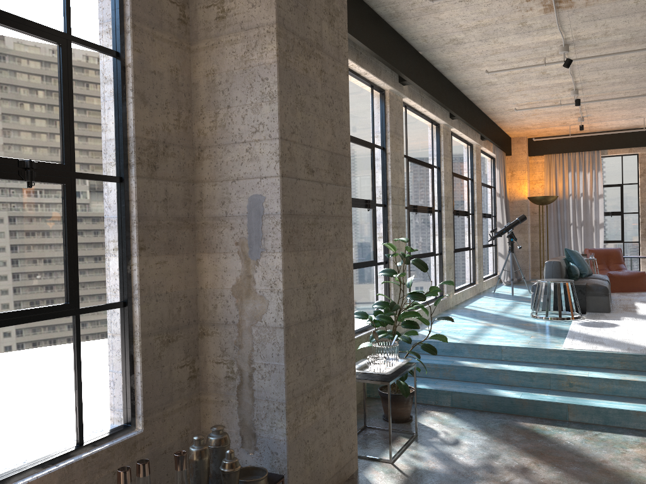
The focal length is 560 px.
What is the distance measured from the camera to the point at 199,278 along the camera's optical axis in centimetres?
320

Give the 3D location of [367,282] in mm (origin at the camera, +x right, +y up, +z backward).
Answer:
(450, -405, -5656)

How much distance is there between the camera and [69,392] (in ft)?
8.26

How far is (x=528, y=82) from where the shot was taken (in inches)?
311

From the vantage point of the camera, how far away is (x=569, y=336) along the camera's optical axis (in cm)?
583

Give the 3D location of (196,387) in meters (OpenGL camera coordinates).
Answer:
(-0.72, -0.83, -3.18)

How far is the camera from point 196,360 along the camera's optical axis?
3.19 m

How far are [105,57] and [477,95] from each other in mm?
6880

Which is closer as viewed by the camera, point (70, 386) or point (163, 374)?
point (70, 386)

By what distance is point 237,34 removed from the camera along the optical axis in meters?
3.04

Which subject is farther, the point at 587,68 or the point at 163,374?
the point at 587,68

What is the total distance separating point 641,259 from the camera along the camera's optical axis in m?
11.9

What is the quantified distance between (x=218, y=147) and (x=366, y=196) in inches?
108

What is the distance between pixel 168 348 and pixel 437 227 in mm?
5657

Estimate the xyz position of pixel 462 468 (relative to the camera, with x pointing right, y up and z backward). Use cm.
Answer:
(93, -152, -374)

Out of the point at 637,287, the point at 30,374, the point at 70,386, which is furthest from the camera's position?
the point at 637,287

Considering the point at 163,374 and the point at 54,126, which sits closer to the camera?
the point at 54,126

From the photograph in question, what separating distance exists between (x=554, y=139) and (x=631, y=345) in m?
8.11

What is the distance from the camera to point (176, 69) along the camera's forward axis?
121 inches

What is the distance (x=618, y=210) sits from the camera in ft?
39.7

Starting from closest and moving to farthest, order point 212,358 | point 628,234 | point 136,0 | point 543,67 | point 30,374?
point 30,374, point 136,0, point 212,358, point 543,67, point 628,234

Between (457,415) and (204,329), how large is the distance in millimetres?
2640

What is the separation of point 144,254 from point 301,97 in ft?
4.00
